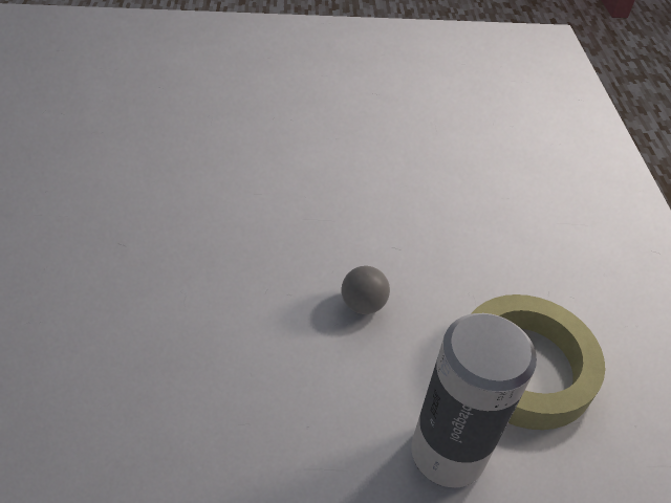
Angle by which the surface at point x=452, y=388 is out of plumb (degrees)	0
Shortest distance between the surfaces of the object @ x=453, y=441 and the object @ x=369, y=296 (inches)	3.8
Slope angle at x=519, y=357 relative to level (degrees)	0
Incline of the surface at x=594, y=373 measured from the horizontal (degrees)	0
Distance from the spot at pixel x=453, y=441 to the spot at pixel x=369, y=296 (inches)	5.9
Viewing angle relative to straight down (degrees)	43
